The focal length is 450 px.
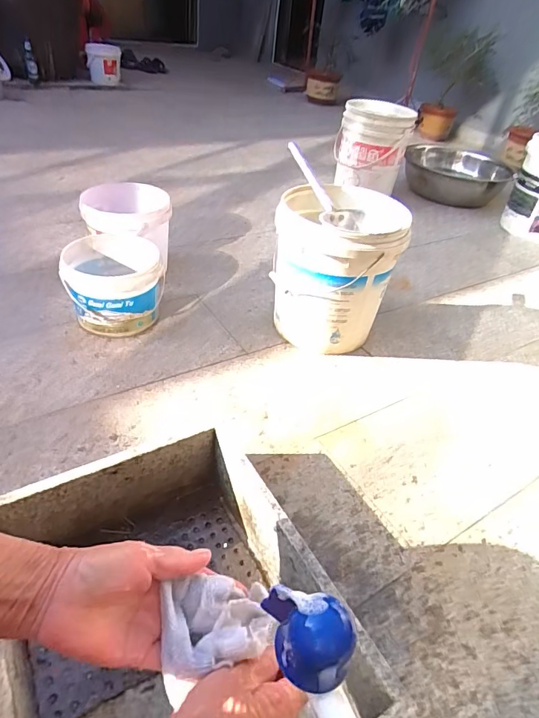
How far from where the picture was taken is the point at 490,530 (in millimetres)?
830

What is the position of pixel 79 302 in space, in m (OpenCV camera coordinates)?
(-0.458, -0.137, 1.090)

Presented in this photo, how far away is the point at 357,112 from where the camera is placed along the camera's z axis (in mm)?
2046

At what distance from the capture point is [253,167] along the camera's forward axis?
2512 millimetres

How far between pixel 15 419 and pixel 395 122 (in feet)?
6.212

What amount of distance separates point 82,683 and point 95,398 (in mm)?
516

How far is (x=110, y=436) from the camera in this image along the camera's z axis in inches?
35.59

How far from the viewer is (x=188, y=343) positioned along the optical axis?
3.845 feet

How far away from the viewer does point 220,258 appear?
5.103ft

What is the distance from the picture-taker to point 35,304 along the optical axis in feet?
4.055

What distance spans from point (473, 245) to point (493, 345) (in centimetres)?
82.6

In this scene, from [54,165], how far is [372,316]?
1.648m

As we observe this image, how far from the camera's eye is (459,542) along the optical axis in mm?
804

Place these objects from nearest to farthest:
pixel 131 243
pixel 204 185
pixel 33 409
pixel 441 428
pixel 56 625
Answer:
pixel 56 625 → pixel 33 409 → pixel 441 428 → pixel 131 243 → pixel 204 185

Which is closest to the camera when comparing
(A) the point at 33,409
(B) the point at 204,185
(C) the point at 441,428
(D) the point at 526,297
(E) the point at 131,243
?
(A) the point at 33,409

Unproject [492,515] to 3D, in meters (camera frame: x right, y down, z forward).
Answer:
(0.423, 0.298, 0.856)

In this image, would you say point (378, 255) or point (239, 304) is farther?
point (239, 304)

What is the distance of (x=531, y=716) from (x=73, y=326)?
1.161 meters

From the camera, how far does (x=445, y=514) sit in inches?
33.35

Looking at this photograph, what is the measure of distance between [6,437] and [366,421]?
2.445 feet

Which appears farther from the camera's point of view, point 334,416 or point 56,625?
point 334,416

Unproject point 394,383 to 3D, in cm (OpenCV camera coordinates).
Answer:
(31.8, 6.1, 114.8)

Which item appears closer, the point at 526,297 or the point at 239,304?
the point at 239,304
